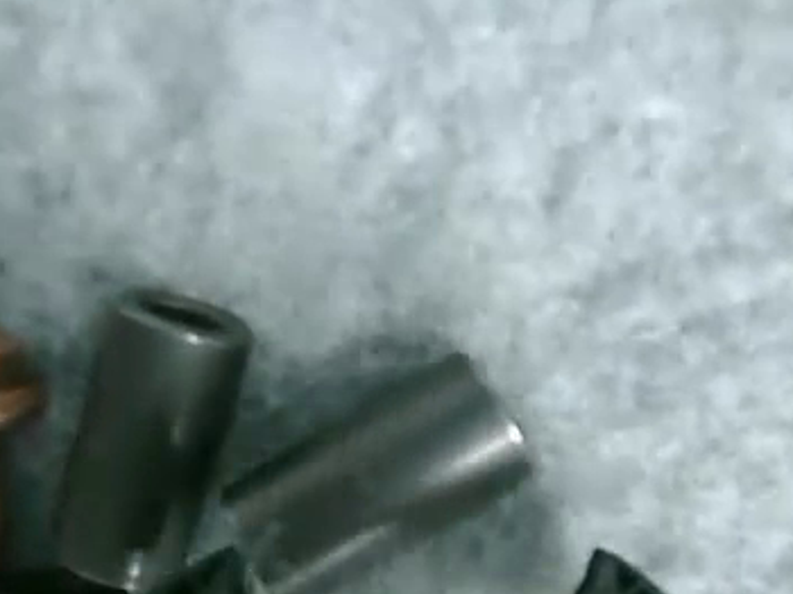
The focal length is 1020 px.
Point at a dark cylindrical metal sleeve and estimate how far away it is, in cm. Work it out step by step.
Position in the image: (429, 452)
Opposite edges: (245, 554), (502, 410)
Apparent span = sqrt((502 - 245)**2 + (554 - 410)**2) = 295 px
Actual span ~ 3.5 cm
Depth = focal length * actual span / apparent span = 1020 * 3.5 / 295 = 12.1 cm
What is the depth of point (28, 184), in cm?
13.1
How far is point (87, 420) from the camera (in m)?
0.123
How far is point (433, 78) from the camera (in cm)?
11.9
